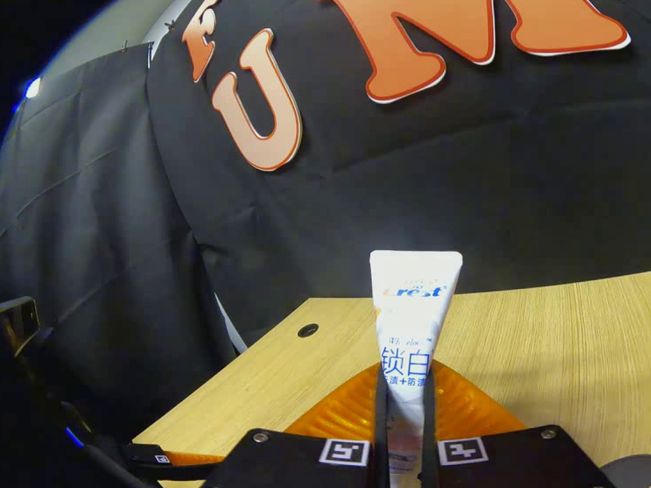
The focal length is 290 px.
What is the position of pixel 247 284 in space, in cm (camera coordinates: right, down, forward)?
(-23.0, 12.7, 78.8)

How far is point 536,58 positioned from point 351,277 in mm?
552

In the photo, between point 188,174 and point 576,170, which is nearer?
point 576,170

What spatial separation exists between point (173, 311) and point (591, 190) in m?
1.077

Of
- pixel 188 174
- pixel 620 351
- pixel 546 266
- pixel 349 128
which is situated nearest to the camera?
pixel 620 351

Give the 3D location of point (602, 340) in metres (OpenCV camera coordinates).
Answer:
(0.326, 0.141, 0.199)

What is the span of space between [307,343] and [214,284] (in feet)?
1.647

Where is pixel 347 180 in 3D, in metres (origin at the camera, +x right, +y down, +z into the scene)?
(0.035, -0.124, 0.477)

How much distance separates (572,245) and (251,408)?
610 millimetres

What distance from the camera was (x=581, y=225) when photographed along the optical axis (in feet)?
0.864

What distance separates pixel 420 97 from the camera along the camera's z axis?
31.9 cm

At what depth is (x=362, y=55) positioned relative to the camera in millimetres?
327

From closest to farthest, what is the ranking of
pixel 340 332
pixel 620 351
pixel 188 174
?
pixel 620 351
pixel 340 332
pixel 188 174

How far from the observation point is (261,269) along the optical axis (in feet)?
2.509

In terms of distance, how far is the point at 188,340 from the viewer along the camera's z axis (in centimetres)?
83.1

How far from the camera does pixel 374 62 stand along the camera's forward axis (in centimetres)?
32.5

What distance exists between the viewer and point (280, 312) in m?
0.740

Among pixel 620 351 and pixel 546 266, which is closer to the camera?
pixel 620 351

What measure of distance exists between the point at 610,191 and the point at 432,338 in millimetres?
343

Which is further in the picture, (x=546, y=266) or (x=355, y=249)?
(x=355, y=249)

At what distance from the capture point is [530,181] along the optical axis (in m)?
0.287

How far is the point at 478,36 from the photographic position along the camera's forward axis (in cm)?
21.3

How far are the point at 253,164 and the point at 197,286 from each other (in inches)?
21.63
